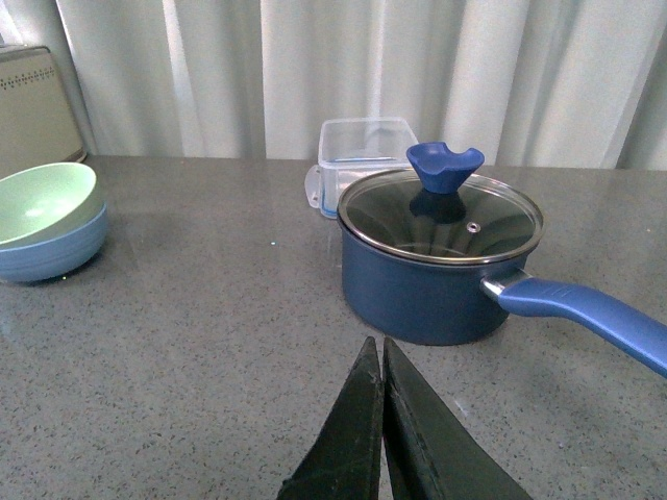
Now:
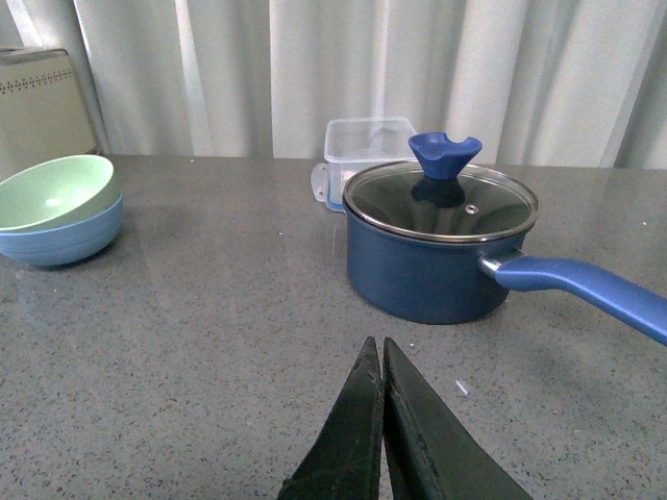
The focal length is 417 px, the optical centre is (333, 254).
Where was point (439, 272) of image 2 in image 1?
[438, 294]
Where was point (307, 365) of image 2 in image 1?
[300, 393]
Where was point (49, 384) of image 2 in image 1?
[25, 417]
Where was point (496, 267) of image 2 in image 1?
[499, 290]
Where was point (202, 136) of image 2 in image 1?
[193, 137]
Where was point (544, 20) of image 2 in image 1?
[546, 17]
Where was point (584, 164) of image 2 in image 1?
[585, 165]
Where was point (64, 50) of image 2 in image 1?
[45, 48]
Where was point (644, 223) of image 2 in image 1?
[648, 230]
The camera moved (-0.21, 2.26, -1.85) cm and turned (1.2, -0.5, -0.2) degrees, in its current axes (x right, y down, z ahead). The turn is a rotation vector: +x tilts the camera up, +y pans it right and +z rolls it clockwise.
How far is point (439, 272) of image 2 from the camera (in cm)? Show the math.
In image 1: (438, 294)
Lens distortion: small
Without the rotation = (438, 294) rotated by (-1.2, 0.5, 0.2) degrees = (442, 303)
Parallax in y = 303 − 272 = 31 px
Pixels from centre = 303 − 254 = 49 px
Depth = (focal length × move down − pixels from centre × move ahead) / parallax = (417 × 2.26 − 49 × (-1.85)) / 31 = (942.42 − (-90.65)) / 31 = 1033.07 / 31 = 33.3 cm
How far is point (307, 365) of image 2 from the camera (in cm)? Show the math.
In image 1: (300, 393)
Lens distortion: small
Without the rotation = (300, 393) rotated by (-1.2, 0.5, 0.2) degrees = (303, 403)
Parallax in y = 403 − 365 = 38 px
Pixels from centre = 403 − 254 = 149 px
Depth = (focal length × move down − pixels from centre × move ahead) / parallax = (417 × 2.26 − 149 × (-1.85)) / 38 = (942.42 − (-275.65)) / 38 = 1218.07 / 38 = 32.1 cm
